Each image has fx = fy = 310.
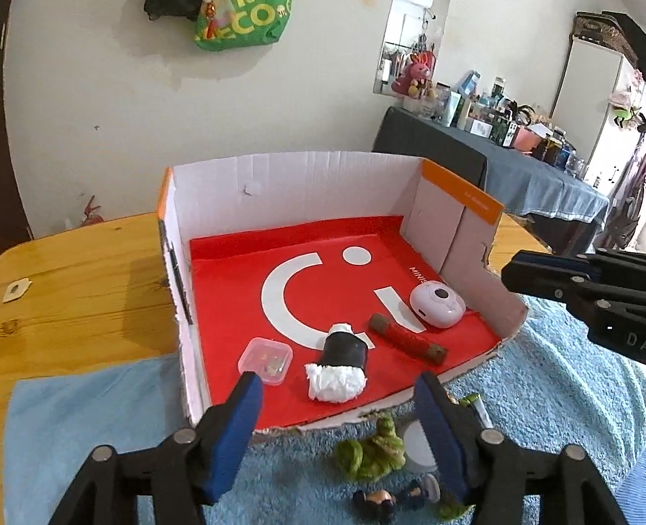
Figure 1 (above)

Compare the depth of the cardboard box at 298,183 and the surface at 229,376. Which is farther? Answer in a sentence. The cardboard box at 298,183 is further away.
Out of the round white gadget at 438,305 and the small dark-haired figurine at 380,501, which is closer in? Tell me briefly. The small dark-haired figurine, by the look of it.
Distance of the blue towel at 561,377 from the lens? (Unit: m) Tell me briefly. 0.224 meters, roughly.
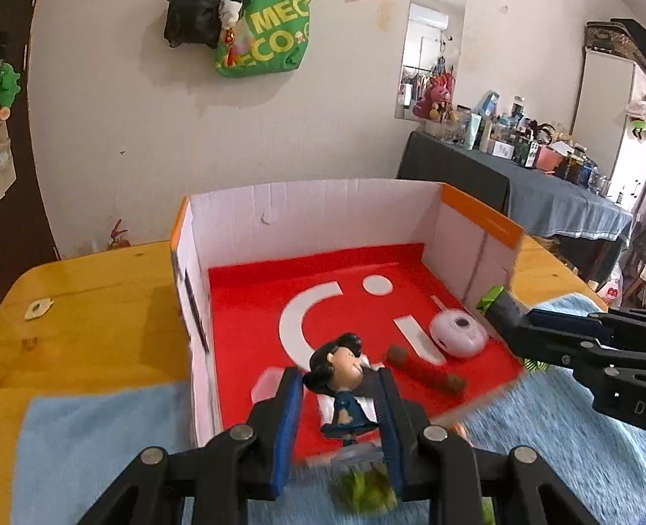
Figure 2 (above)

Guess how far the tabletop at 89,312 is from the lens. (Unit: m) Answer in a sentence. It's about 0.285 meters away.
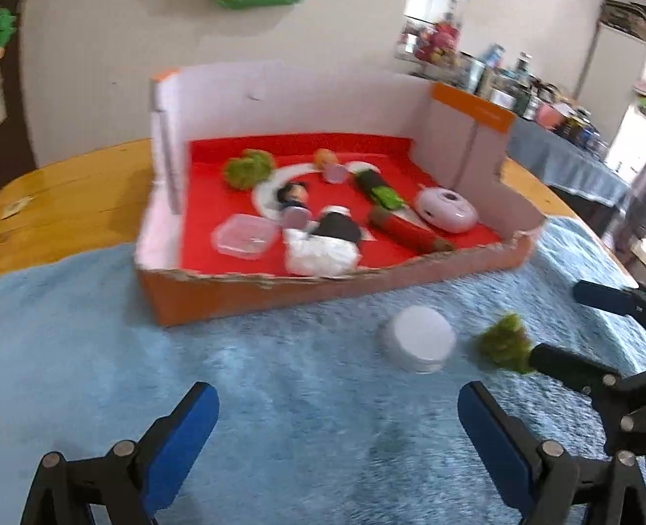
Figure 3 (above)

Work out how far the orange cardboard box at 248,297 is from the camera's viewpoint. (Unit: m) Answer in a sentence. That's 0.147 meters.
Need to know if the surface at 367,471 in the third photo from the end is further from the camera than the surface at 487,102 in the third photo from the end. no
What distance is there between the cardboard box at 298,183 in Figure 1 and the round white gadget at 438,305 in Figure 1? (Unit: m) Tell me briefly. About 0.185 meters.
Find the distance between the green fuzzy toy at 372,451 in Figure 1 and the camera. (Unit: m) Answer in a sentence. It's about 0.158 meters away.
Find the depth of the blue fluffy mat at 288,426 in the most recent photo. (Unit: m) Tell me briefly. Around 0.127 meters.
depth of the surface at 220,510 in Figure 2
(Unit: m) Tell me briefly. Roughly 0.047 meters from the viewpoint.
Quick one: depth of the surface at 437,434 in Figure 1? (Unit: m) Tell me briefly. About 0.082 meters from the camera.
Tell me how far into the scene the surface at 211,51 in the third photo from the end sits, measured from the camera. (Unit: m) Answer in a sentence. The depth is 0.907 meters.
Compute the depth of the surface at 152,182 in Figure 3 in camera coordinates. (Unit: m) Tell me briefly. About 0.274 meters.
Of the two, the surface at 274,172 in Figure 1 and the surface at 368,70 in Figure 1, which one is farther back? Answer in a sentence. The surface at 368,70 in Figure 1 is further away.
